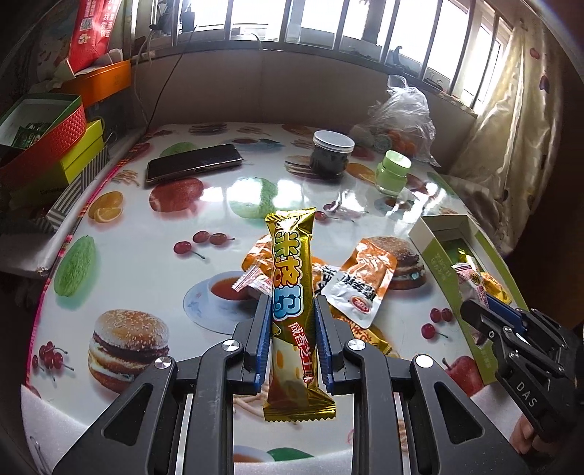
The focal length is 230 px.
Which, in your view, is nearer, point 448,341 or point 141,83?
point 448,341

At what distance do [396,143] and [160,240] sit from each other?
0.544 m

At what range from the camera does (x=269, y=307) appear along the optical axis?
0.356ft

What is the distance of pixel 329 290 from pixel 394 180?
0.821 feet

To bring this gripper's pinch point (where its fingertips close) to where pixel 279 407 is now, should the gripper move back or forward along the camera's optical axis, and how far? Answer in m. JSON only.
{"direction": "back", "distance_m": 0.048}

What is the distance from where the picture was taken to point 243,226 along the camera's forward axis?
0.862 ft

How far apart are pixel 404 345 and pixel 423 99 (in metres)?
0.504

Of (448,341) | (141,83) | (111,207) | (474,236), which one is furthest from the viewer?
(141,83)

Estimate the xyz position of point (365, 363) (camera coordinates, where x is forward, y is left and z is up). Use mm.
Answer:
(67, -26, -40)

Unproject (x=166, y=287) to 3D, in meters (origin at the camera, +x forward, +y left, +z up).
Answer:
(0.197, 0.123, -0.041)

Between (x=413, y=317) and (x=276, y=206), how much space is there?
0.217 meters

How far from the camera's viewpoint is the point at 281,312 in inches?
4.19

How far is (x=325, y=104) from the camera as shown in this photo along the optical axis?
1.674 ft

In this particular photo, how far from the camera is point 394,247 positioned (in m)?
0.276

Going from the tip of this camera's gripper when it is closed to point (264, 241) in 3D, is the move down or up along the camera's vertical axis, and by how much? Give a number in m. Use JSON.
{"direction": "up", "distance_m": 0.039}

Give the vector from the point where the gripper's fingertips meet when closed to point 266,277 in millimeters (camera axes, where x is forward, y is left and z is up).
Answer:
(72, 21, 6)

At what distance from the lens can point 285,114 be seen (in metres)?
0.522

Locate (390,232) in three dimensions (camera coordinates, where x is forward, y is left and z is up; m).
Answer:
(0.294, -0.140, 0.018)

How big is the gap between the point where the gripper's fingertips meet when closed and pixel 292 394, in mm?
56

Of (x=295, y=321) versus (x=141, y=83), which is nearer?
(x=295, y=321)

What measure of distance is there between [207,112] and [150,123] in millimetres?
158

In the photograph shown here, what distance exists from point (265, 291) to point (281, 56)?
1.817ft

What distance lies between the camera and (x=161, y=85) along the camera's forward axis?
0.388 metres

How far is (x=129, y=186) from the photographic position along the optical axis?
0.940ft

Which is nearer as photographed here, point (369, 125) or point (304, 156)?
point (304, 156)

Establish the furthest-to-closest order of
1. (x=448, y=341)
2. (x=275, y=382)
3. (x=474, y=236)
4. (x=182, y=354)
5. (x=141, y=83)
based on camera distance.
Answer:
(x=141, y=83)
(x=474, y=236)
(x=448, y=341)
(x=182, y=354)
(x=275, y=382)

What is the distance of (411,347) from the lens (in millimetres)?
188
